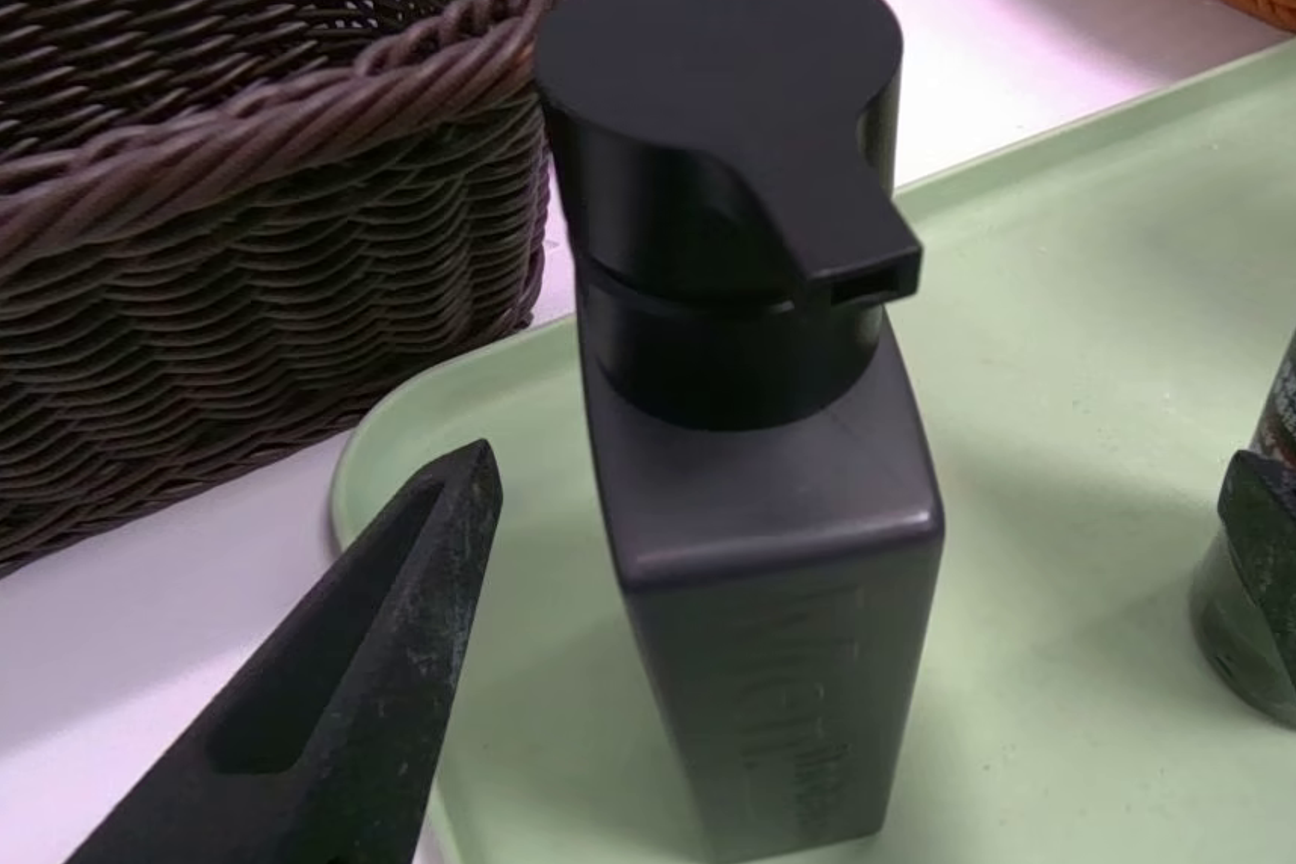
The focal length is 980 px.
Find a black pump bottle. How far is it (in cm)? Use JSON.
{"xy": [784, 561], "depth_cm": 9.3}
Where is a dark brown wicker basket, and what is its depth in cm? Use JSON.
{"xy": [165, 243], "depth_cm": 15.5}
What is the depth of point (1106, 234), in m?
0.271
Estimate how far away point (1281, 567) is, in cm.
10.9
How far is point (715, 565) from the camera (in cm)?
9.2
